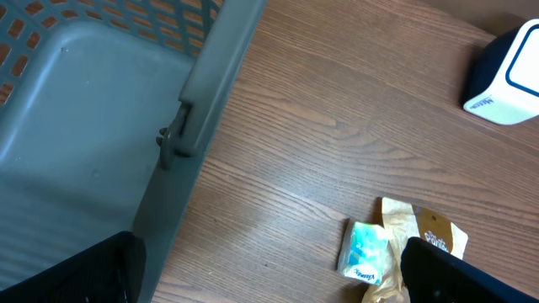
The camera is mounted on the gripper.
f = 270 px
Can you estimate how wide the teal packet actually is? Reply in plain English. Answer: 2.3 inches
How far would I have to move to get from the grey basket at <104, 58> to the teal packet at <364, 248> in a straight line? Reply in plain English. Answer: 16.3 inches or so.
